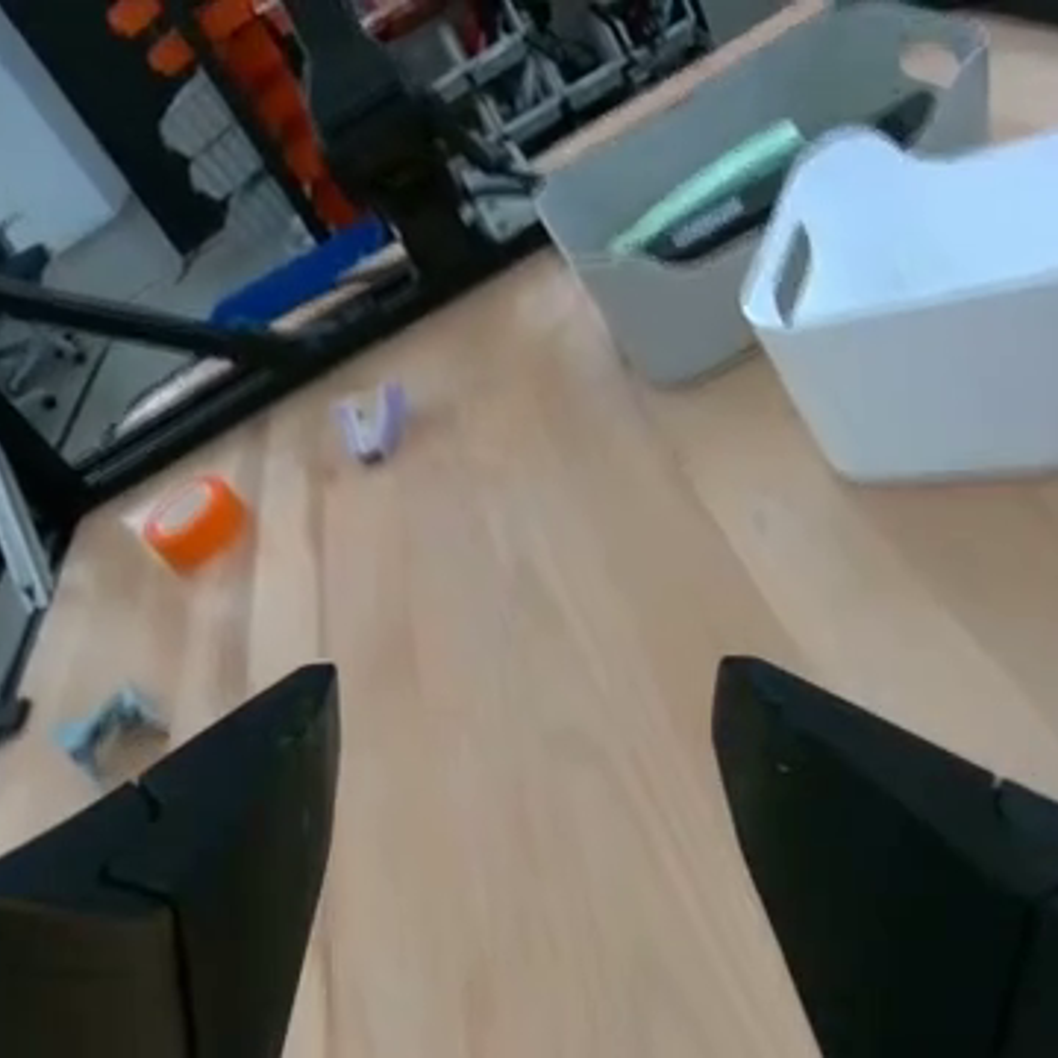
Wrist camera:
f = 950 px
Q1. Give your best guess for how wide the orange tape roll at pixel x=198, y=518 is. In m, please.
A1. 0.060 m

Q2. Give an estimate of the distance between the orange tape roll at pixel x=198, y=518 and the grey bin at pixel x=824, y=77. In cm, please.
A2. 43.5 cm

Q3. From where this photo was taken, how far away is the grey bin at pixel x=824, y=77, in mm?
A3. 503 mm

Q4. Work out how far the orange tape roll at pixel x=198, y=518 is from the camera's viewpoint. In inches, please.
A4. 23.3 in

